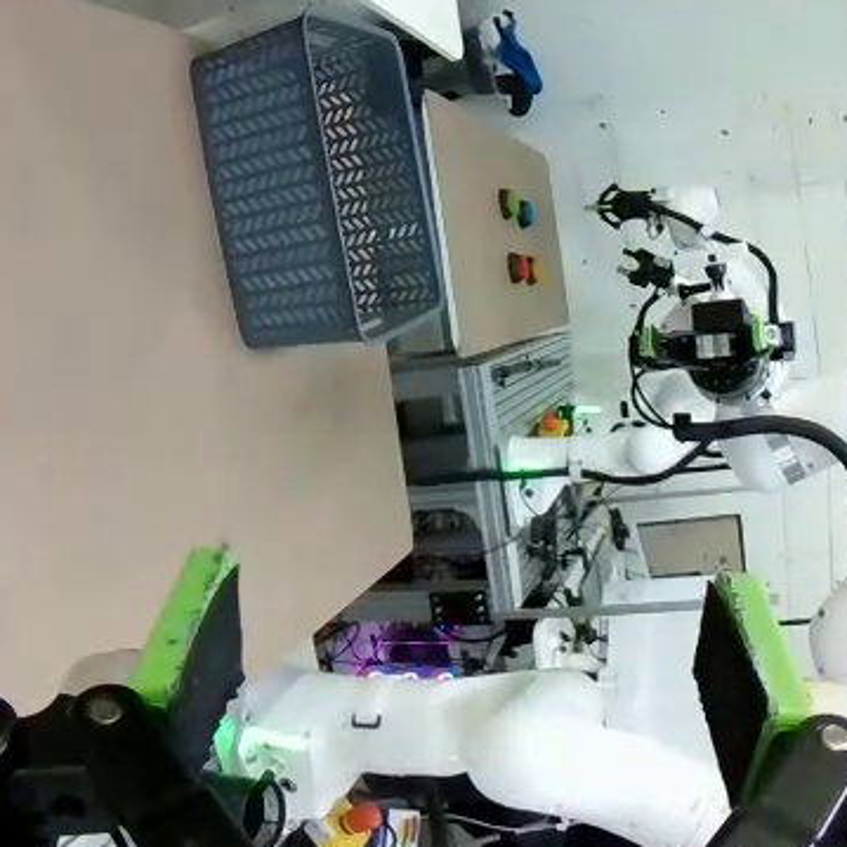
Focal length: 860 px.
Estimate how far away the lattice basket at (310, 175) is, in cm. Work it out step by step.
Real size ≈ 28.4 cm
Edge pixels: (292, 19), (346, 341)
Size in the image = √((346 − 292)² + (341 − 19)²) = 326 px
Depth = focal length × real size / size in the image = 860 × 28.4 / 326 = 74.9 cm
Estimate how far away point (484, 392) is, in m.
2.066
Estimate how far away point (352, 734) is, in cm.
86.4
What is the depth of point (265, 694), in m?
0.906
